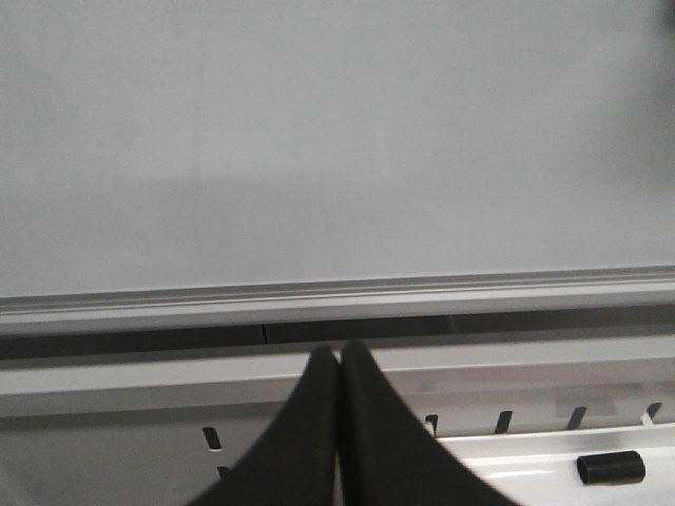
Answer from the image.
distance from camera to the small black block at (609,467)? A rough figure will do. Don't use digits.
twenty-six centimetres
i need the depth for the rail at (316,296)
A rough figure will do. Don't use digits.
twenty-three centimetres
